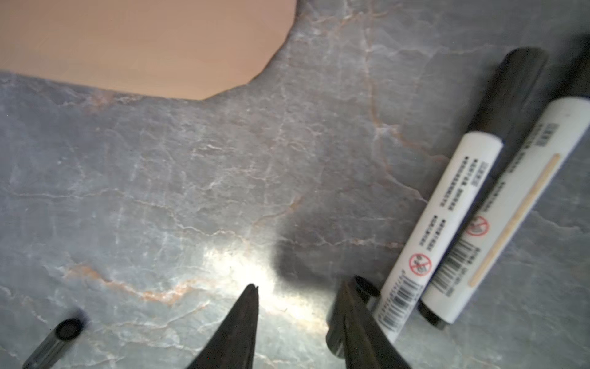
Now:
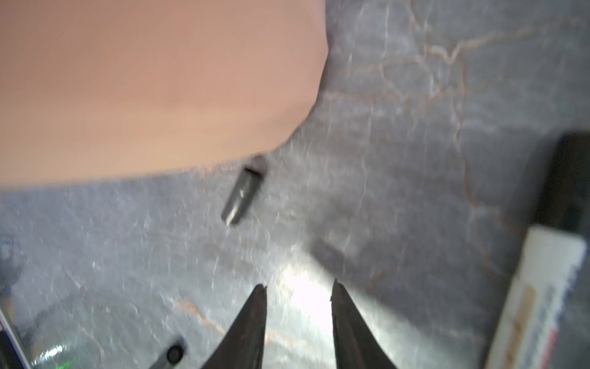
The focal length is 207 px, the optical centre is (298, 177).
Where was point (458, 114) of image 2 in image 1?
[367, 38]
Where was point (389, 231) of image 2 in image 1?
[307, 155]
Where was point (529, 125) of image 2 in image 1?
[420, 50]
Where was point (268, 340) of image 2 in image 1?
[189, 288]
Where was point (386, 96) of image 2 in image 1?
[304, 16]
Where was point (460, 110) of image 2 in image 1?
[368, 34]
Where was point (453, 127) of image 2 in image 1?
[363, 51]
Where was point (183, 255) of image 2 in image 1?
[74, 211]
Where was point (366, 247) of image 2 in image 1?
[287, 175]
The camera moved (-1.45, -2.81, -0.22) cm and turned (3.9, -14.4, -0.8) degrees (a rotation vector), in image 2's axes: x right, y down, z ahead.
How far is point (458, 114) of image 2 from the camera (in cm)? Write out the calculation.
Same point in image 1: (367, 38)
Lens distortion: small, but non-square pixels can throw off triangulation
Estimated depth: about 9.3 cm
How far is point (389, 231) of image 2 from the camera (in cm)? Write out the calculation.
Same point in image 1: (307, 155)
Lens distortion: small
With the camera's turn undone = (307, 155) rotated by (-3.9, 14.4, 0.8) degrees = (361, 169)
Shift in y = 169 - 231 = -62 px
Pixels from centre = 169 - 177 = -8 px
Depth = (focal length * move down - pixels from centre * move ahead) / shift = (207 * (-2.81) - (-8) * (-0.22)) / (-62) = (-581.67 - 1.76) / (-62) = -583.43 / (-62) = 9.4 cm
